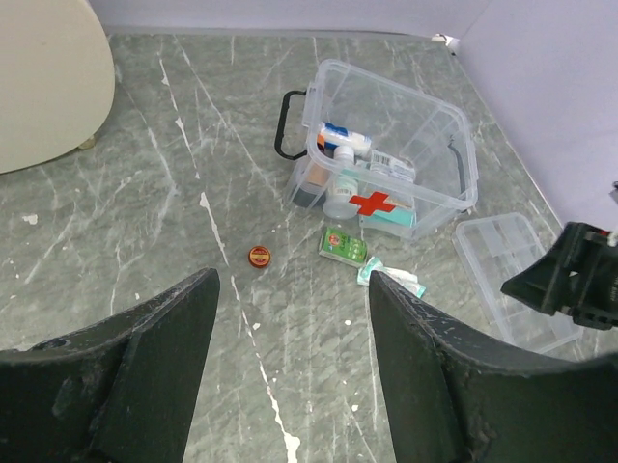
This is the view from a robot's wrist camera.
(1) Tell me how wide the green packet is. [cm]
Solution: 3.5 cm
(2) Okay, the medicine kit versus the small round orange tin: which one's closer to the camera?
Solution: the small round orange tin
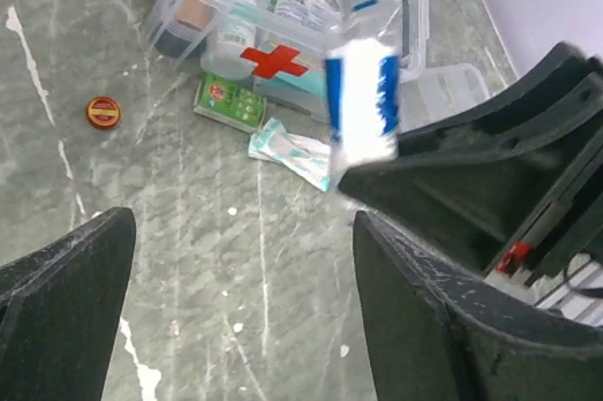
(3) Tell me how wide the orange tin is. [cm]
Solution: 2.7 cm
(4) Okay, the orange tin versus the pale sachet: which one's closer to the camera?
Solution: the orange tin
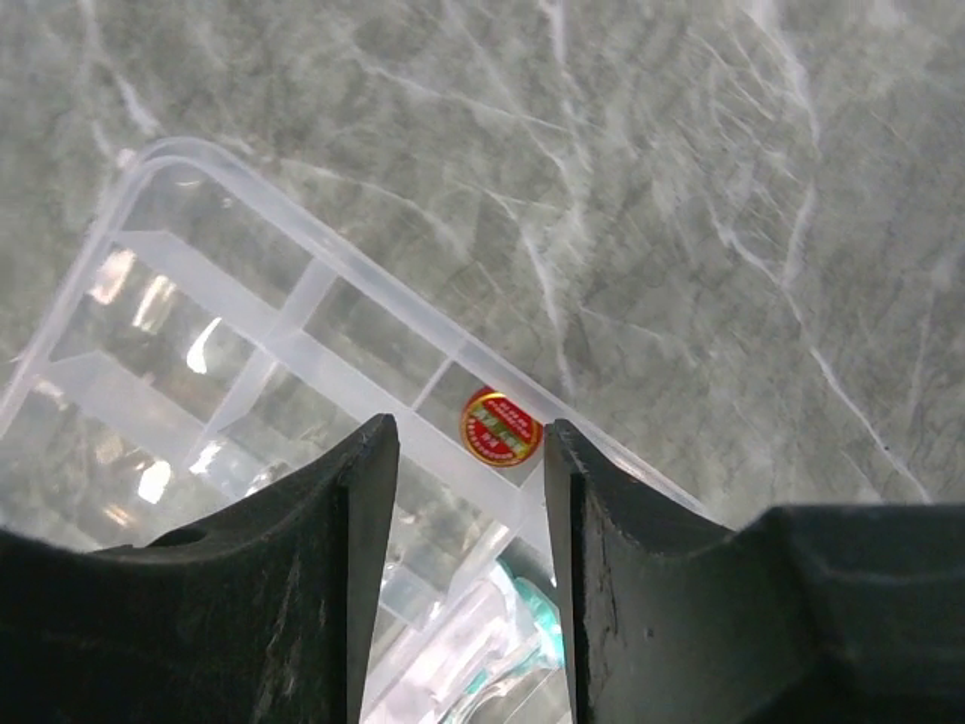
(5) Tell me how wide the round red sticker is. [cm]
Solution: 2.7 cm
